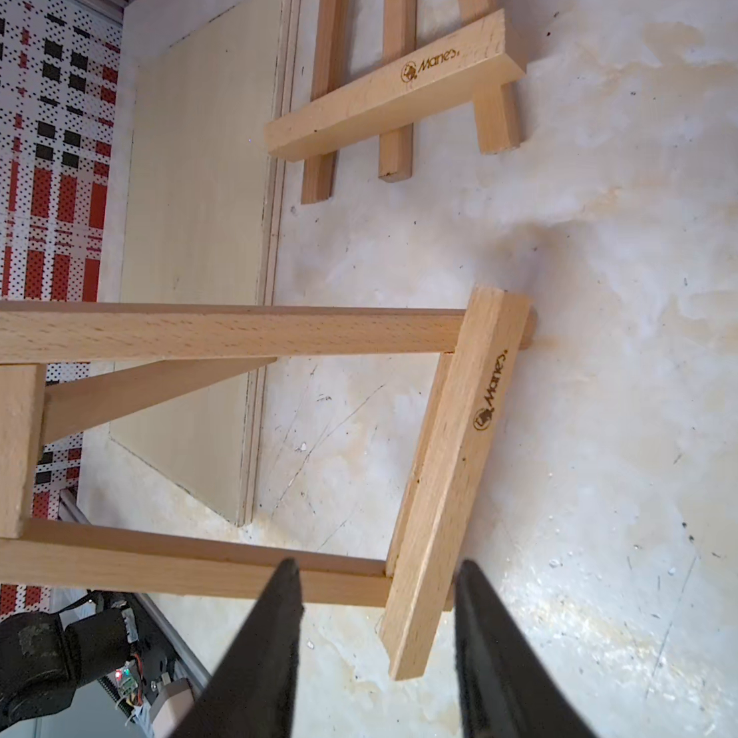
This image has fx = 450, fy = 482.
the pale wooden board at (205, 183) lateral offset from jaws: 16.7 cm to the left
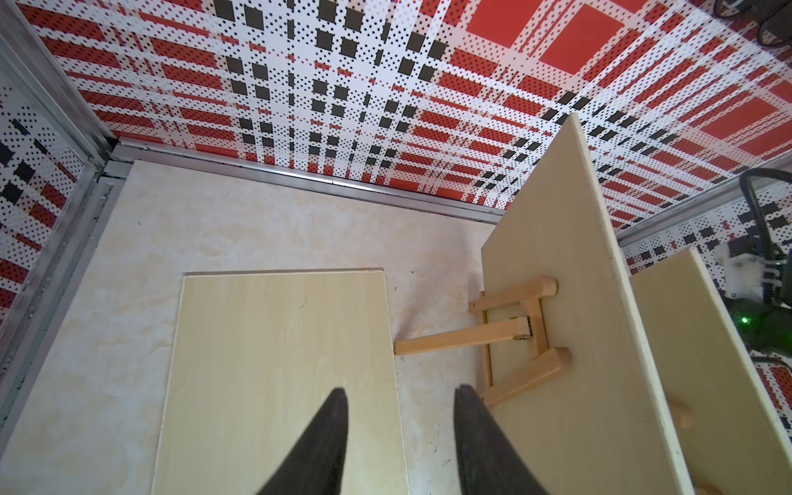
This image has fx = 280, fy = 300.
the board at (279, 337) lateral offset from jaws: 17.7 cm to the left
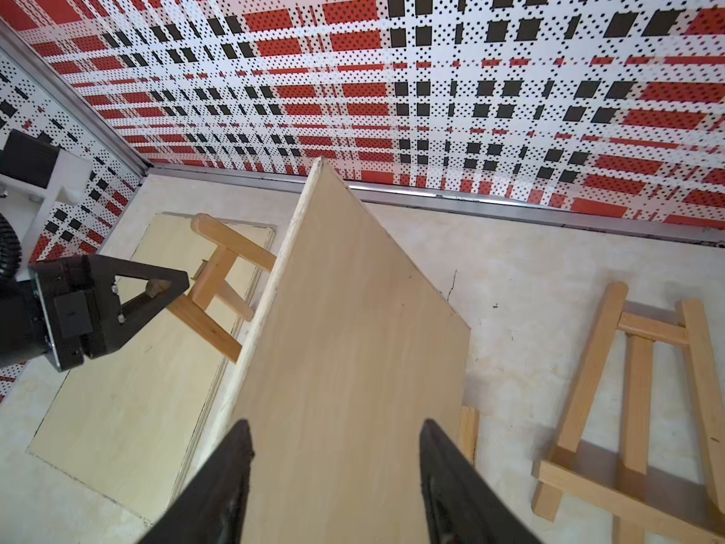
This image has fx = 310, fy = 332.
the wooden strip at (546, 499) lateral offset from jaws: 23.2 cm to the right
